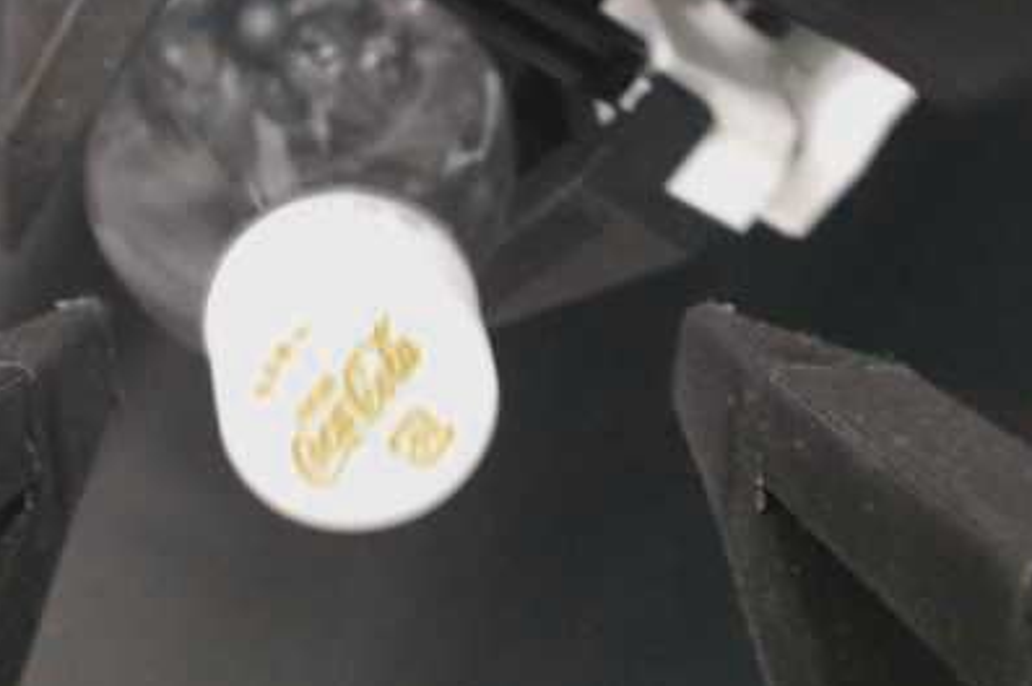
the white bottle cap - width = 3 cm
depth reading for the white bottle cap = 18 cm
